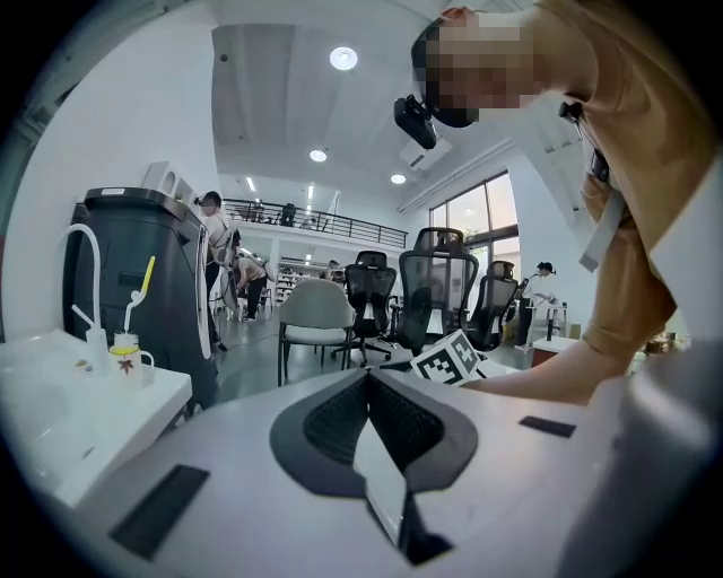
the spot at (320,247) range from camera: 222.3 inches
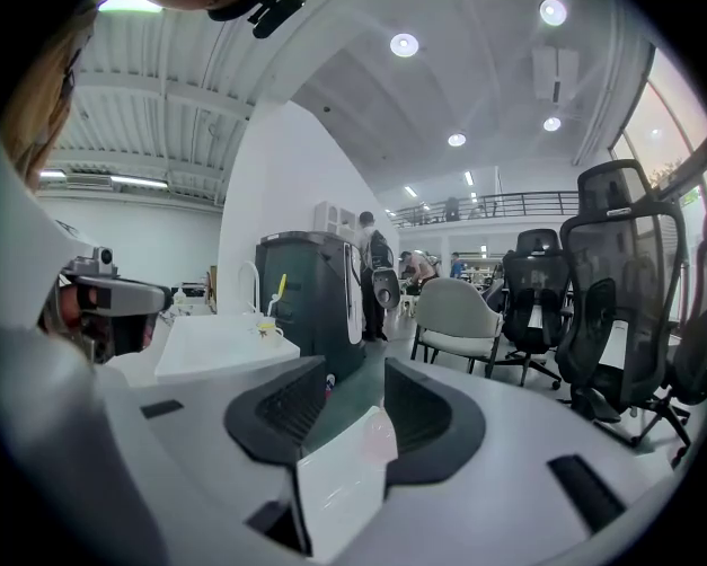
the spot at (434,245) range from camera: 206.0 inches
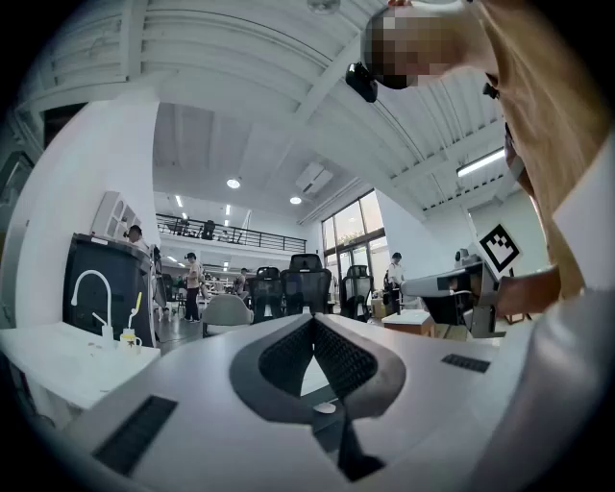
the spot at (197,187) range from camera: 189.0 inches
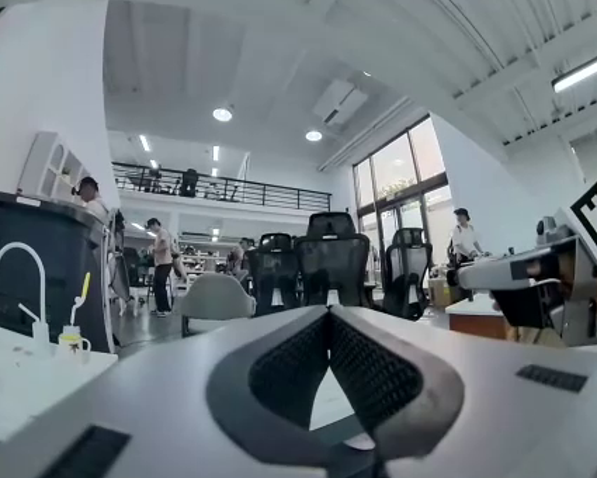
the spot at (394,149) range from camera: 200.9 inches
